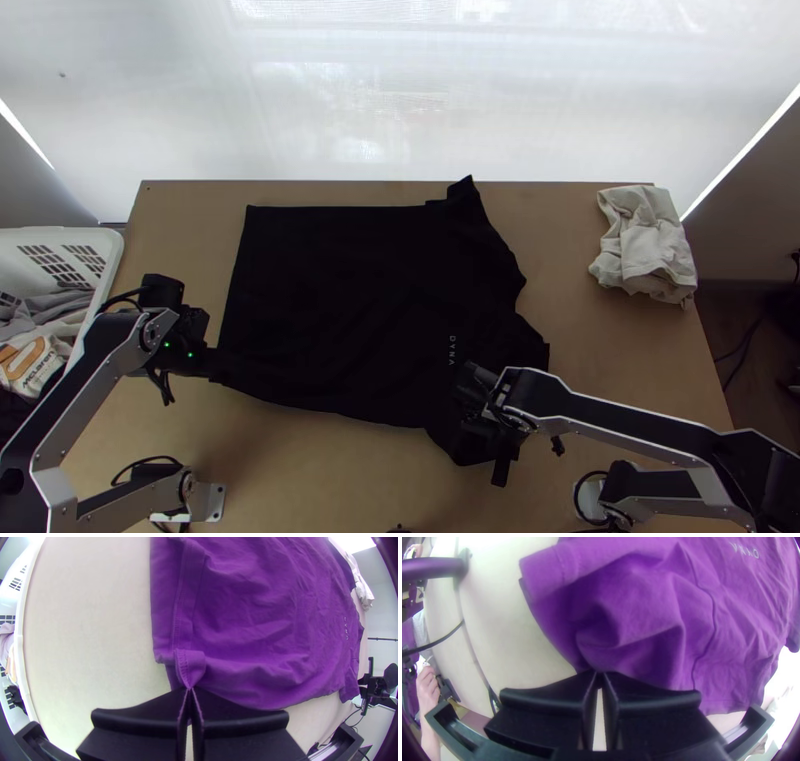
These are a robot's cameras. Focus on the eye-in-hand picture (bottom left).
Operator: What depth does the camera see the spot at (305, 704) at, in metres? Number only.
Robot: 0.179
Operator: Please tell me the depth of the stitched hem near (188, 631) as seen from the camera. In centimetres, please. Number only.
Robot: 14.3
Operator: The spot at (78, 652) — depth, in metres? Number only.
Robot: 0.134
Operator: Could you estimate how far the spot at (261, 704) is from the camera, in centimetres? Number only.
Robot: 15.3
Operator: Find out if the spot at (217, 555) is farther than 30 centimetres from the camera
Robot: no
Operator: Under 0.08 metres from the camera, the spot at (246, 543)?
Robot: no
